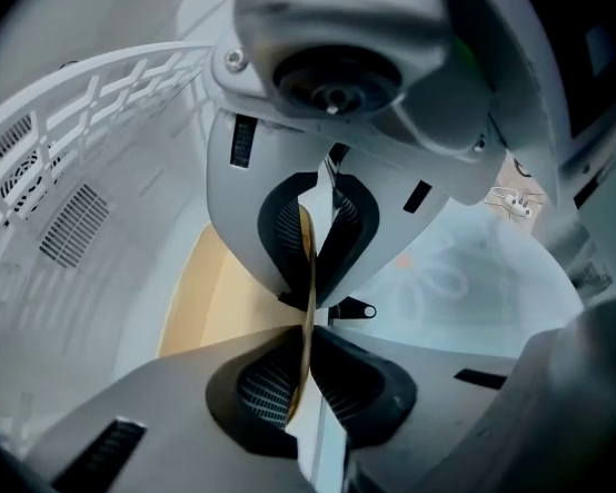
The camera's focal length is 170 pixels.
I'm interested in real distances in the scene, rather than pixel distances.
A straight line from pixel (x=345, y=138) to pixel (x=353, y=156) would be 1.2 centimeters long.
Relative to the camera, pixel (x=431, y=245) sits at a depth of 17.9 centimeters.
From where the picture was taken, pixel (x=415, y=314) is about 15.6 centimeters away.
In this image, the depth of pixel (x=393, y=186) is roughly 7.2 centimeters.
